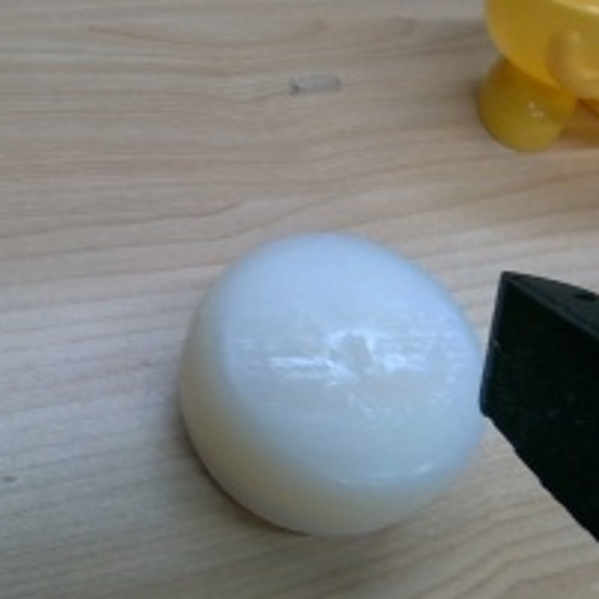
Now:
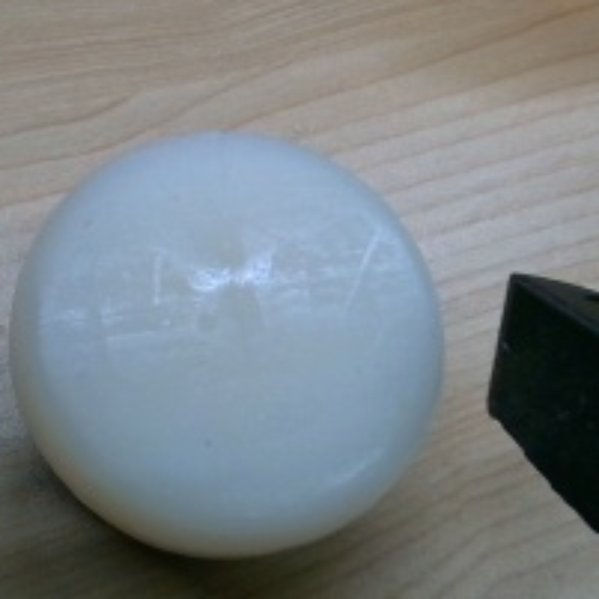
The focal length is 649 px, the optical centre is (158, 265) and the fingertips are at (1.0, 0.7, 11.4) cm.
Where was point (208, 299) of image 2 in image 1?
[335, 341]
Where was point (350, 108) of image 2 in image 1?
[404, 230]
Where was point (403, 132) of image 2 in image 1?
[444, 251]
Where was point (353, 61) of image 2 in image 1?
[406, 195]
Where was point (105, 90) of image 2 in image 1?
[222, 196]
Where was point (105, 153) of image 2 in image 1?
[224, 242]
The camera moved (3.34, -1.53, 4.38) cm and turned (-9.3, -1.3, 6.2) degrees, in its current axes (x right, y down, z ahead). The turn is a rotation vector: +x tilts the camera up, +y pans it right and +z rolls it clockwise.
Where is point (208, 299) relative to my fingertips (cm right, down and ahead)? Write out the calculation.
Match in image 1: (335, 341)
Lens distortion: small
Corrected for the turn = (335, 341) rotated by (9.3, 1.3, -6.2) degrees = (352, 215)
Shift in x = 352 - 208 = 144 px
Pixels from centre = 352 - 158 = 194 px
Depth = (focal length * move right - pixels from centre * move ahead) / shift = (649 * 3.34 - 194 * 4.38) / 144 = (2167.66 - 849.72) / 144 = 1317.94 / 144 = 9.2 cm
Right of the camera = (x - centre x) * depth / focal length = (208 - 158) * 9.2 / 649 = 0.7 cm
Down from the camera = (y - centre y) * depth / focal length = (299 - 265) * 9.2 / 649 = 0.5 cm
Offset = (right, down, depth) - fingertips = (0.7, 0.5, 9.2) - (1.0, 0.7, 11.4) = (-0.3, -0.2, -2.2) cm
Between the fingers? yes
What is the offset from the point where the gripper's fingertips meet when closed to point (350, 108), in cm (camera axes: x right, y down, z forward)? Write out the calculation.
Match in image 1: (404, 230)
Lens distortion: small
Corrected for the turn = (404, 230) rotated by (9.3, 1.3, -6.2) degrees = (416, 93)
Shift in x = 416 - 350 = 66 px
Pixels from centre = 416 - 158 = 258 px
Depth = (focal length * move right - pixels from centre * move ahead) / shift = (649 * 3.34 - 258 * 4.38) / 66 = (2167.66 - 1130.04) / 66 = 1037.62 / 66 = 15.7 cm
Right of the camera = (x - centre x) * depth / focal length = (350 - 158) * 15.7 / 649 = 4.6 cm
Down from the camera = (y - centre y) * depth / focal length = (108 - 265) * 15.7 / 649 = -3.8 cm
Offset = (right, down, depth) - fingertips = (4.6, -3.8, 15.7) - (1.0, 0.7, 11.4) = (3.6, -4.5, 4.3) cm
Between the fingers? no
